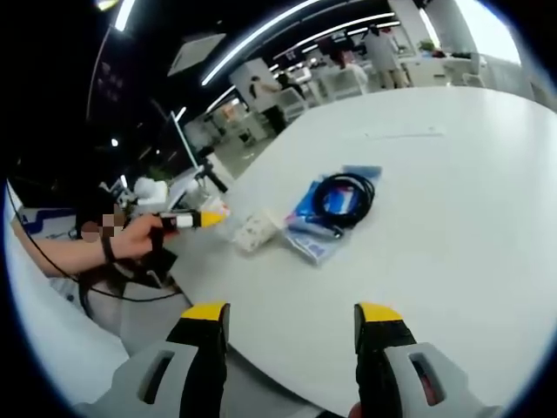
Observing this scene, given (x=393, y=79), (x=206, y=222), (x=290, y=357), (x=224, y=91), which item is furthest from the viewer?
(x=224, y=91)

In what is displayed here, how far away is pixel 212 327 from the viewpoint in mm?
75

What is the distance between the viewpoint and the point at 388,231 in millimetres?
245

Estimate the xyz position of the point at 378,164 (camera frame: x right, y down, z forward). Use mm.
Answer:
(200, -116, 359)

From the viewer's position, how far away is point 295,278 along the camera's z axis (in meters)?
0.276

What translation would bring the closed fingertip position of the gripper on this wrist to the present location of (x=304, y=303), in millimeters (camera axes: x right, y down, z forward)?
(13, 66, 111)

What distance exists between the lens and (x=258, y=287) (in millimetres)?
299

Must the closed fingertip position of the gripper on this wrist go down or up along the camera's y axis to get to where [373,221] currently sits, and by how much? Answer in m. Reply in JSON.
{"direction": "up", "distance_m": 0.048}

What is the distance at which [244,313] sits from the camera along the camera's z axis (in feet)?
0.893

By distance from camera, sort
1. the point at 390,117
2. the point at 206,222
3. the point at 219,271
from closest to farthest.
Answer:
the point at 206,222 < the point at 219,271 < the point at 390,117

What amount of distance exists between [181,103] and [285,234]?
525.8 cm

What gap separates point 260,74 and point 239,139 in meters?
1.751

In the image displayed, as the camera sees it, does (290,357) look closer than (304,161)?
Yes

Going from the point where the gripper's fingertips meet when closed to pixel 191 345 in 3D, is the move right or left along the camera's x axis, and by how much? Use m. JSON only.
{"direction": "left", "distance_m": 0.053}

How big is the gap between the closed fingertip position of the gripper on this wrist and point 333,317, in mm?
114

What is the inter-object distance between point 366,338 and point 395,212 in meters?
0.248

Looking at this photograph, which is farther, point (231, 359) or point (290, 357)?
point (231, 359)

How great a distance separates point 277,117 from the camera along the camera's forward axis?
2970 millimetres

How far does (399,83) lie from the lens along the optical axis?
1769mm

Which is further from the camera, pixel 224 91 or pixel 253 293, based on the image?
pixel 224 91

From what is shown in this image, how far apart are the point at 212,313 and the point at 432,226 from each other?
0.280m

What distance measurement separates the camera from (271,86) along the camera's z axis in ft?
8.273

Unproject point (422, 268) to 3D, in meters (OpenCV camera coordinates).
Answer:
(0.170, 0.065, 0.180)

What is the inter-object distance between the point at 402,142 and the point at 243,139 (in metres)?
4.454

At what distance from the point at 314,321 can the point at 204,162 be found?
0.719 meters

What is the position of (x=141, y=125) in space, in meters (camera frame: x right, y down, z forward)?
(-3.748, -2.346, 3.191)

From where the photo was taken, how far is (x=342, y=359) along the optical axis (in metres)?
0.158
